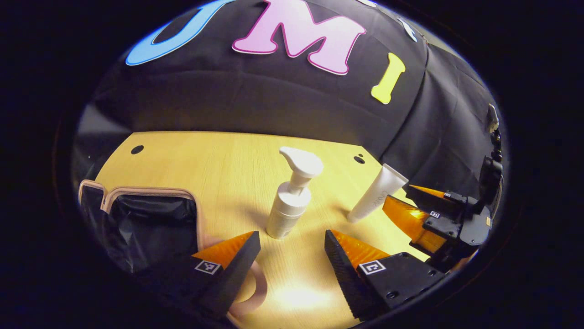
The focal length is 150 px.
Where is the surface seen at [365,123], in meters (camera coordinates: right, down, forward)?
(0.329, -0.224, 0.568)

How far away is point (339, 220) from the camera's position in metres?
0.320

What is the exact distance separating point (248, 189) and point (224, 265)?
268 millimetres

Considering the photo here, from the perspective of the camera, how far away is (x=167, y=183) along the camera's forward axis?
26.5cm

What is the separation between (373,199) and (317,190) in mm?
159

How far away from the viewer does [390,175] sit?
225mm

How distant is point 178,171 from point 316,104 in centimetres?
48.6

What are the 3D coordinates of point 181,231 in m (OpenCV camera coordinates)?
(-0.192, 0.128, 0.177)

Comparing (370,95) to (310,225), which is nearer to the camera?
(310,225)

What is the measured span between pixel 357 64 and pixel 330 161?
0.414 m

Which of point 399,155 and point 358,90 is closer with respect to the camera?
point 358,90

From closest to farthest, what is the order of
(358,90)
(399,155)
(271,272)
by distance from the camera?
(271,272) < (358,90) < (399,155)

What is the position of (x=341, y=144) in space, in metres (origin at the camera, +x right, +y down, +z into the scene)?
(0.235, -0.121, 0.652)

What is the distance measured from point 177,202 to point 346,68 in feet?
1.925

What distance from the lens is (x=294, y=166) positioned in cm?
15.4

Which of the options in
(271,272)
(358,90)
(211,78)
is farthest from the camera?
(358,90)

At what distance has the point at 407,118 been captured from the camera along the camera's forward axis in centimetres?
60.8

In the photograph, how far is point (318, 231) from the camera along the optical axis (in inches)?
11.26

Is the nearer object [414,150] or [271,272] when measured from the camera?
[271,272]

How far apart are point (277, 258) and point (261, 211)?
119 millimetres

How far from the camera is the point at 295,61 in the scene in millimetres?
304

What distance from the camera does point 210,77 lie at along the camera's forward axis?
280mm

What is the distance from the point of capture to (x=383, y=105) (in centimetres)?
49.9
